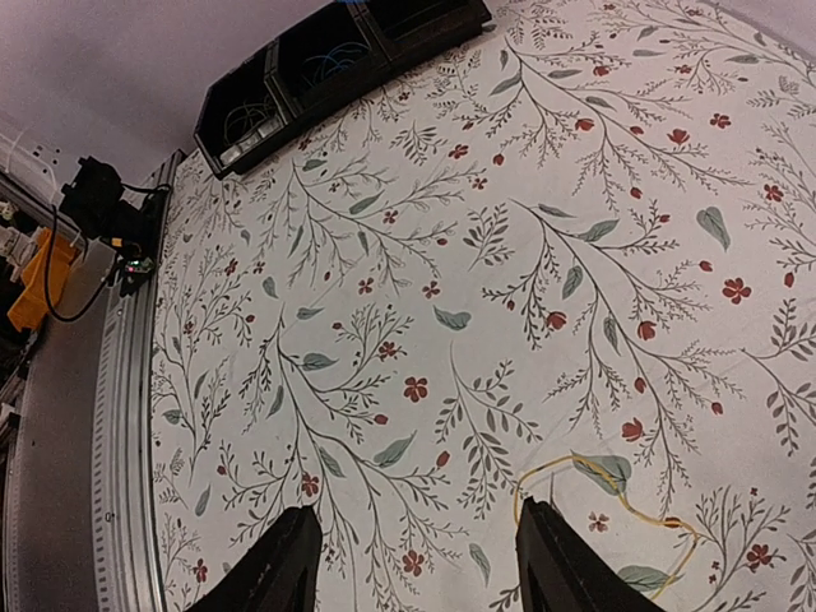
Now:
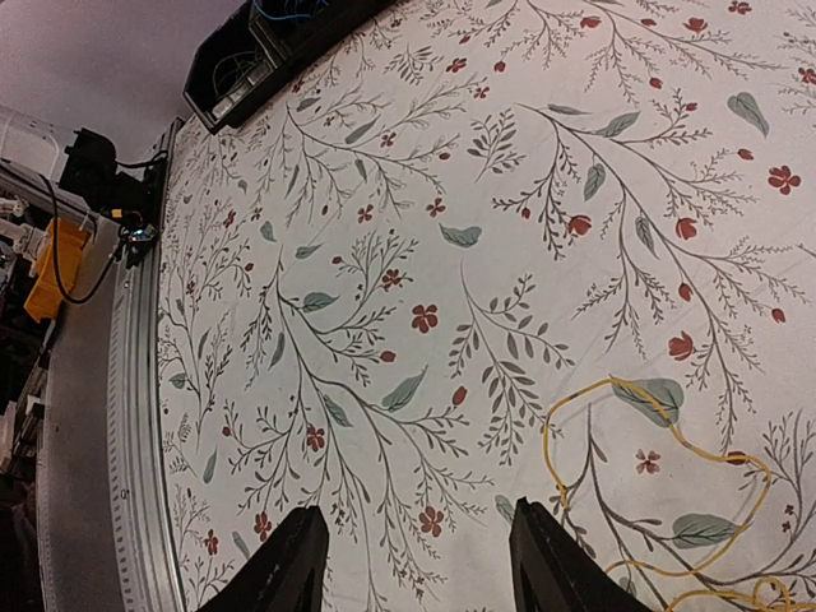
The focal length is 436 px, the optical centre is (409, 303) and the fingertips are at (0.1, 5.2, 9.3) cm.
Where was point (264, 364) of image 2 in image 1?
[262, 412]
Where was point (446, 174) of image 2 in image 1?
[443, 259]
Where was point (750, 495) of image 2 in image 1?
[682, 553]
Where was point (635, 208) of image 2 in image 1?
[605, 309]
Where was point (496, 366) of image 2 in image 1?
[476, 436]
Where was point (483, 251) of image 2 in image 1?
[471, 335]
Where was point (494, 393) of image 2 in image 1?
[472, 459]
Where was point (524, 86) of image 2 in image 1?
[519, 182]
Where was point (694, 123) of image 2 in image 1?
[664, 234]
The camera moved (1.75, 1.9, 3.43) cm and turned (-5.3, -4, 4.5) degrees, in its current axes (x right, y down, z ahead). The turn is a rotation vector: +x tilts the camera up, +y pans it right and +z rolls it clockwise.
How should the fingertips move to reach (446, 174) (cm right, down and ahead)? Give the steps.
Same point in image 1: (443, 259)
Lens distortion: too large to triangulate
Depth by eye ≈ 25.9 cm
Right of the camera ≈ 2.3 cm
Down from the camera ≈ -7.9 cm
Offset = (right, down, depth) − fingertips = (2.3, -7.9, 25.9) − (0.1, 5.2, 9.3) = (2.2, -13.1, 16.6) cm
Between the fingers? no
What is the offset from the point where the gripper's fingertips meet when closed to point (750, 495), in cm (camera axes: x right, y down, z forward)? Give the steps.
Same point in image 1: (682, 553)
Lens distortion: too large to triangulate
Depth by eye ≈ 12.1 cm
Right of the camera ≈ 13.2 cm
Down from the camera ≈ 7.5 cm
Offset = (right, down, depth) − fingertips = (13.2, 7.5, 12.1) − (0.1, 5.2, 9.3) = (13.1, 2.3, 2.8) cm
Between the fingers? no
